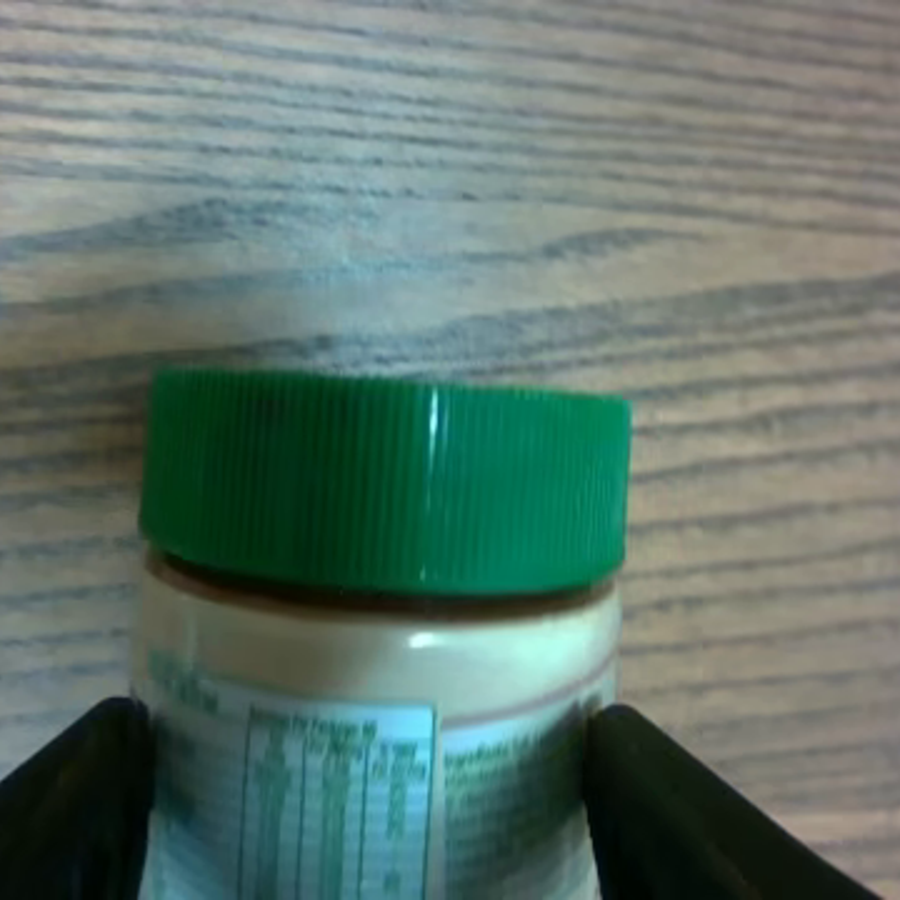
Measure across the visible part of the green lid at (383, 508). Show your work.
True size ≈ 1.8 cm
Edge pixels: (378, 591), (393, 382)
Apparent size = √((393 − 378)² + (591 − 382)²) = 210 px
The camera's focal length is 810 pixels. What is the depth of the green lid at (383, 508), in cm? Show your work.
Depth = focal length × true size / apparent size = 810 × 1.8 / 210 = 6.9 cm
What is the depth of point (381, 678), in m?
0.073
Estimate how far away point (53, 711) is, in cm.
14.2
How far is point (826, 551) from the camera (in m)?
0.166
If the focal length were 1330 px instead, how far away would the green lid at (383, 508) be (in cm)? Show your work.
Depth = focal length × true size / apparent size = 1330 × 1.8 / 210 = 11.4 cm
